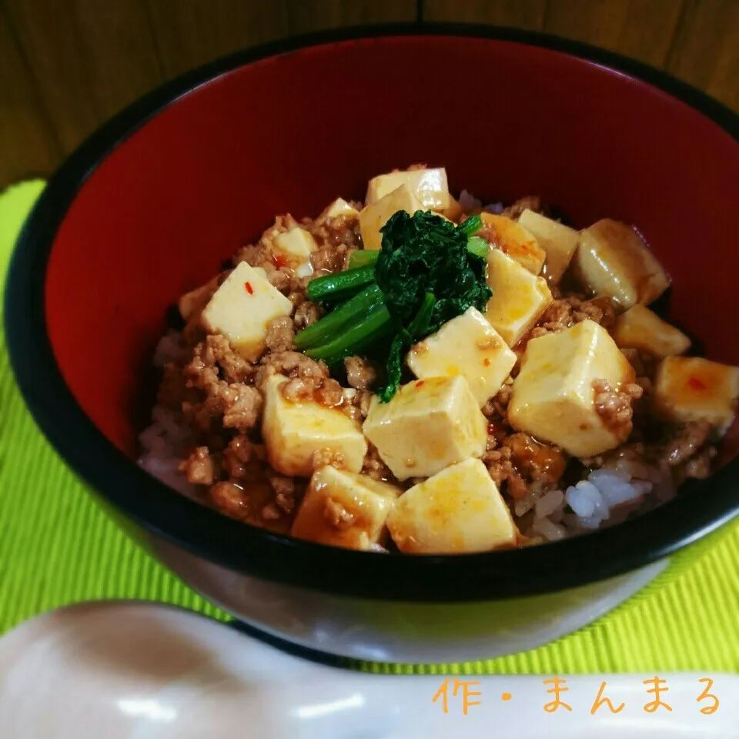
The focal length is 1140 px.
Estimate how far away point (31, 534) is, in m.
0.23
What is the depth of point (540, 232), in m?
0.24
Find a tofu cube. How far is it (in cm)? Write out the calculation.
Pixel: (568, 389)
Endpoints: (556, 443), (585, 321)
Size in pixels = √((585 - 556)² + (443 - 321)²) = 125 px
Physical size ≈ 2.3 cm
Depth = focal length × physical size / size in pixels = 1140 × 2.3 / 125 = 21.0 cm
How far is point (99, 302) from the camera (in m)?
0.22
